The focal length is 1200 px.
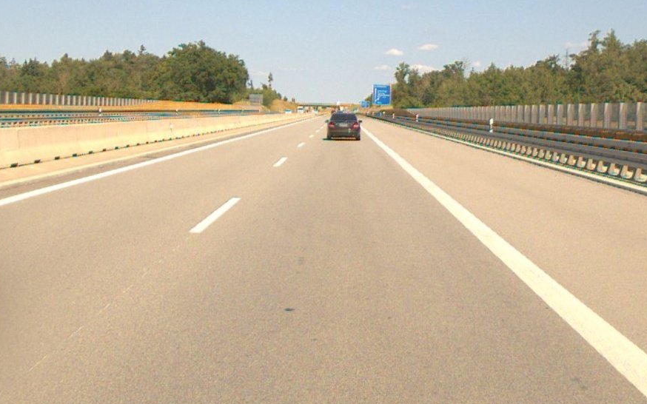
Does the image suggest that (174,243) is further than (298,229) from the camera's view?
No

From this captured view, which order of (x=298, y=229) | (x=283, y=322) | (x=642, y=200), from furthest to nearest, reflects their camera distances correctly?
(x=642, y=200)
(x=298, y=229)
(x=283, y=322)

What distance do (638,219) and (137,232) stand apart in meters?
7.13

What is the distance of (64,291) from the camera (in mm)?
10356

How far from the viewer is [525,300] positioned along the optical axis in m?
9.90

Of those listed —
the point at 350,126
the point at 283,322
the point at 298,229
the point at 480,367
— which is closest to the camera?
the point at 480,367

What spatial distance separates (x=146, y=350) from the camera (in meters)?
7.89

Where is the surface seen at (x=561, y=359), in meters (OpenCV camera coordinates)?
(1.49, 0.94, 7.53)

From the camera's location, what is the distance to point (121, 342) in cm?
813

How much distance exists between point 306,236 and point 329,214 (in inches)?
111

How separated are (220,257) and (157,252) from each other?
90 centimetres

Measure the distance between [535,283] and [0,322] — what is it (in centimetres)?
471

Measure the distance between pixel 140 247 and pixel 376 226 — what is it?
368 centimetres

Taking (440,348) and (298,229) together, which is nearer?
(440,348)

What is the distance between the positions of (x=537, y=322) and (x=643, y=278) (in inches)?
107

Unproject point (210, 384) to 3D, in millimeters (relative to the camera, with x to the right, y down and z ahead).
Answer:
(-642, 990, 6972)

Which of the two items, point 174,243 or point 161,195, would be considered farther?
point 161,195

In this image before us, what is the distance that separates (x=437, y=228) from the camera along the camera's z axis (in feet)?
52.1

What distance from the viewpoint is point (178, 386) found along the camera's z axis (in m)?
6.89

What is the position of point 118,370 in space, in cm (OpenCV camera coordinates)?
(-124, 97, 741)

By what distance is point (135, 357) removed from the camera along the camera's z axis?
7772 mm

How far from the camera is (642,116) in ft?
105

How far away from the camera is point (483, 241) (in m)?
14.2
